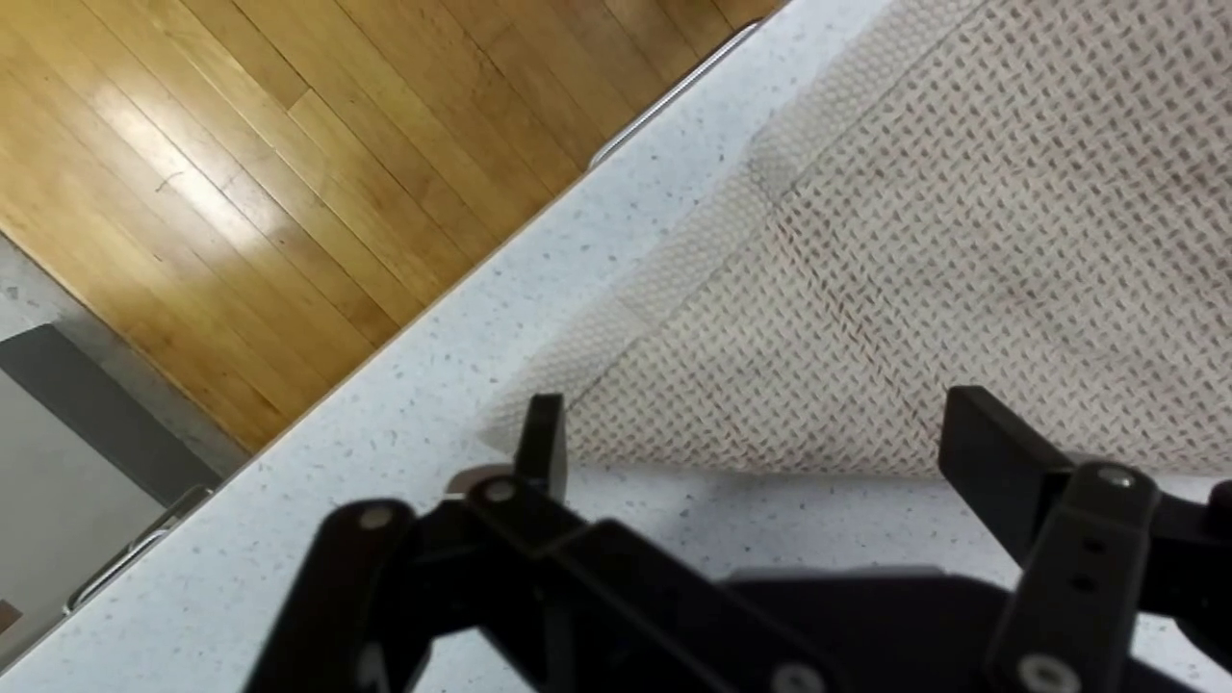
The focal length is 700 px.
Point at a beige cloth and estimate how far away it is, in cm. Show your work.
Position in the image: (960, 232)
Endpoints: (859, 39), (859, 472)
Size in pixels = 472 - 39 = 433 px
Physical size: about 12.8 cm
Distance = focal length * physical size / size in pixels = 700 * 12.8 / 433 = 20.7 cm
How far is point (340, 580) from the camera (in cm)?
9.1
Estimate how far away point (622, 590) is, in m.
0.08
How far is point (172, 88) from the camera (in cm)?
106.6
